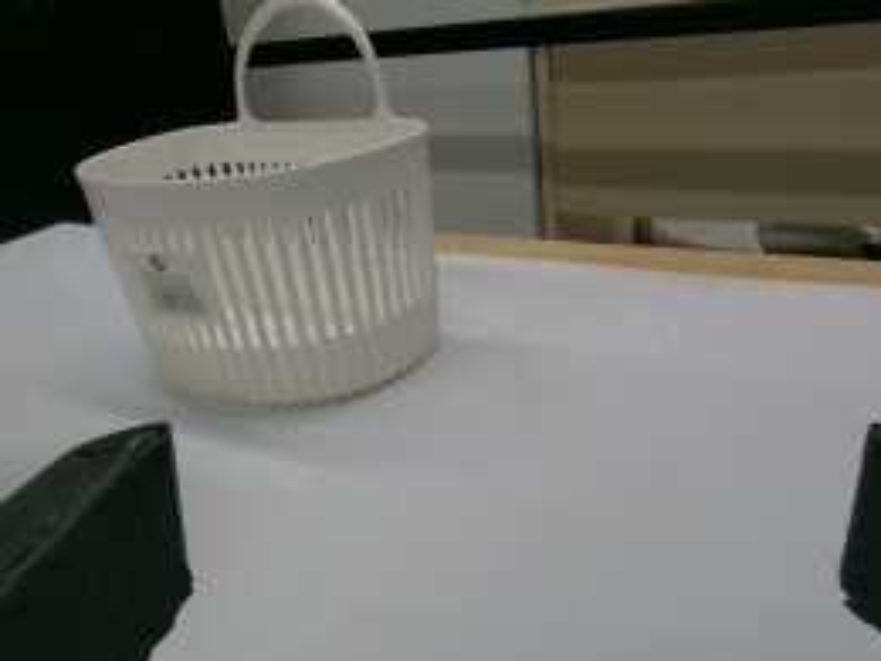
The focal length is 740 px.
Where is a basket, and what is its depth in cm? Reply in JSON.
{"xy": [259, 215], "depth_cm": 26.9}
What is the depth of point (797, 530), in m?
0.218
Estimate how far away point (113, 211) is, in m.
0.290
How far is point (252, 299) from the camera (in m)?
0.286
